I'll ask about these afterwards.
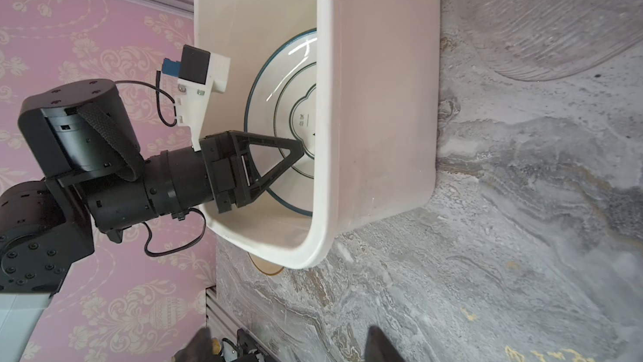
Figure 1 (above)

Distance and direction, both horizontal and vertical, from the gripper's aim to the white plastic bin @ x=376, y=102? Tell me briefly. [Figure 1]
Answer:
0.070 m right and 0.034 m up, then it's aligned.
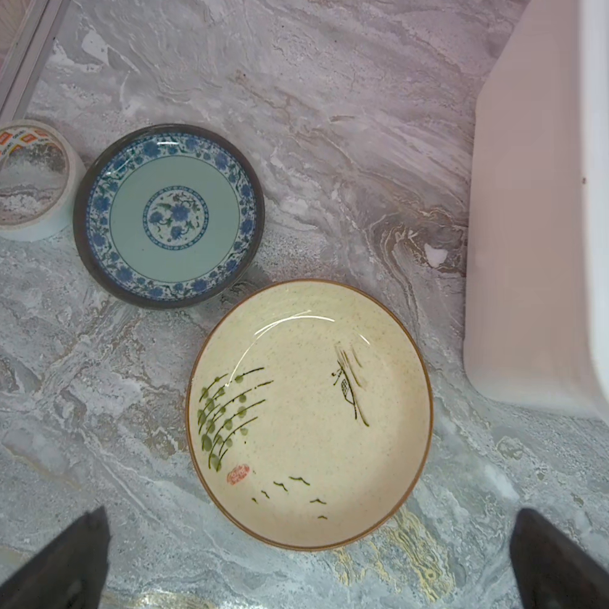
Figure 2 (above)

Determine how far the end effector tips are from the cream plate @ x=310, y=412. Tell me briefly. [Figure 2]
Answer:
Close to 0.232 m.
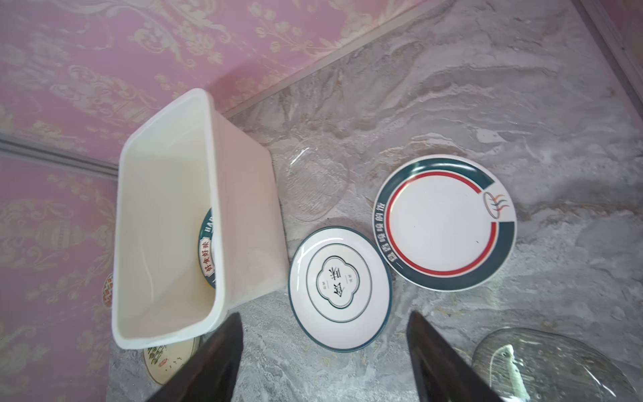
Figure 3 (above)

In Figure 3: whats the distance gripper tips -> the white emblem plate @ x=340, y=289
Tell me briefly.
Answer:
Estimated at 0.299 m.
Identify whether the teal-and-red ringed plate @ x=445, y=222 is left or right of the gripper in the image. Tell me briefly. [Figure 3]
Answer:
It's right for the teal-and-red ringed plate @ x=445, y=222.
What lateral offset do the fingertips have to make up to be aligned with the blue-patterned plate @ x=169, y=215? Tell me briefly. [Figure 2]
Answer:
Around 0.114 m left.
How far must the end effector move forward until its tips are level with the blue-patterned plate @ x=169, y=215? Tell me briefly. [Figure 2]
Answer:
0.284 m or so.
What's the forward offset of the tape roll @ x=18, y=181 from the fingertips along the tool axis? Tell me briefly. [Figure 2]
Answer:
Something like 0.297 m.
